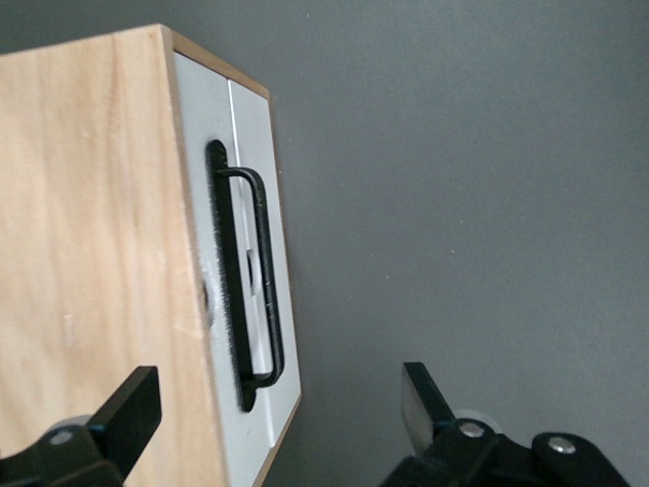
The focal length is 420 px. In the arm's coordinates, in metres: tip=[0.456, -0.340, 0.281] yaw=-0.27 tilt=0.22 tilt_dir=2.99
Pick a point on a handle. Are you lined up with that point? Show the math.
Handle: pixel (265, 253)
Going straight down, the gripper lands at: (358, 261)
Error right in the image ≈ -0.050 m
Error up in the image ≈ 0.032 m
Image right, in the arm's axes = (cos(yaw), sin(yaw)) = (cos(-0.27), sin(-0.27)) = (0.964, -0.267)
Image up, in the arm's axes = (-sin(yaw), cos(yaw)) = (0.267, 0.964)
Move = error right * image right + error up * image up = -0.050 * (0.964, -0.267) + 0.032 * (0.267, 0.964) = (-0.040, 0.044) m
Goal = tip + move = (0.456, -0.340) + (-0.040, 0.044) = (0.416, -0.296) m
Length of the move = sqrt((-0.040)^2 + 0.044^2) = 0.059 m
Lined up (within 0.02 m)? 0.059 >= 0.02, so no
